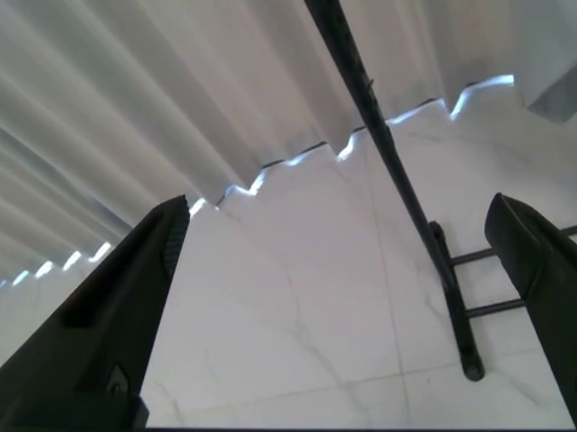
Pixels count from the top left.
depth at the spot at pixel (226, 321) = 1.188 m.
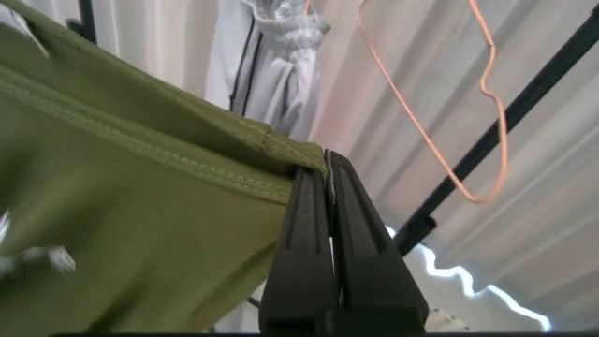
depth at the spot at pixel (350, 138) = 1.205 m.
